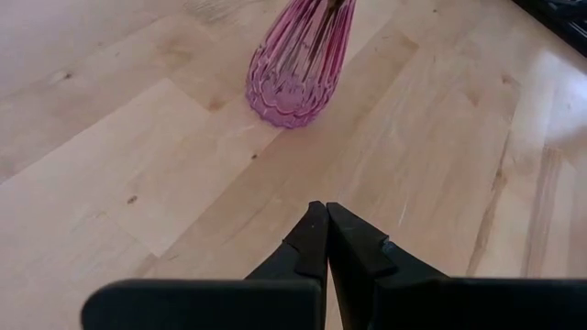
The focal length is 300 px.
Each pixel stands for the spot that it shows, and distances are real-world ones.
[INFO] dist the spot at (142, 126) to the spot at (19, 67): 3.4 inches
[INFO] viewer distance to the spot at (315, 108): 9.1 inches
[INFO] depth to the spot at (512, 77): 15.0 inches
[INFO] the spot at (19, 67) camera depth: 7.6 inches
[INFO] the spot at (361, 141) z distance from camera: 10.1 inches
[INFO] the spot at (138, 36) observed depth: 9.1 inches
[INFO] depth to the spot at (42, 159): 6.9 inches
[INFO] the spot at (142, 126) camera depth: 8.0 inches
